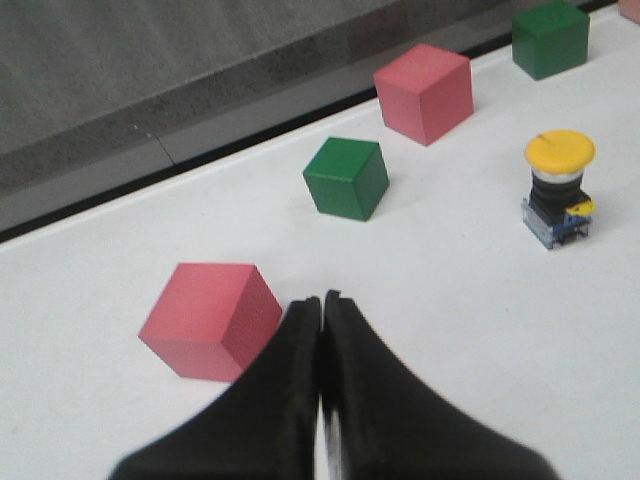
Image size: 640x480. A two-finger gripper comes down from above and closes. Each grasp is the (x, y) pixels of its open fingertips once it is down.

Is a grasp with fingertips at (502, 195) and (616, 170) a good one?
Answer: Yes

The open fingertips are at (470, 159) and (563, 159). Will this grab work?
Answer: No

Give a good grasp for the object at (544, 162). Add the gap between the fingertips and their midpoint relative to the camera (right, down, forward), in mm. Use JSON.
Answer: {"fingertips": [[507, 184], [611, 186]], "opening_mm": 60, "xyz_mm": [151, -21, 316]}

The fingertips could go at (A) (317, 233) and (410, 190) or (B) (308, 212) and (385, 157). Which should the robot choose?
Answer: B

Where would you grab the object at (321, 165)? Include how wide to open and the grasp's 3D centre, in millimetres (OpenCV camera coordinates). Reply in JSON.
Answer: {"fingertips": [[305, 203], [393, 165]], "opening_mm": 81, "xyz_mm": [24, -28, 413]}

